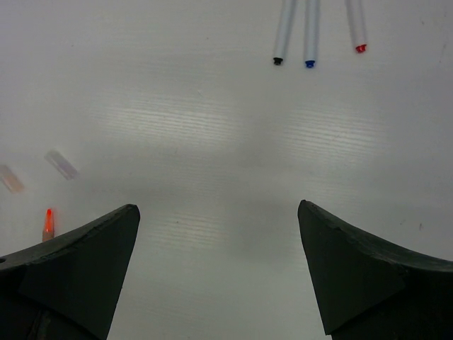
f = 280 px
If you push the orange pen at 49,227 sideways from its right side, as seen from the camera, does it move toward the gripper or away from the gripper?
away from the gripper
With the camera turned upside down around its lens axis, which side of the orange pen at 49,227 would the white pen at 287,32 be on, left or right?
left
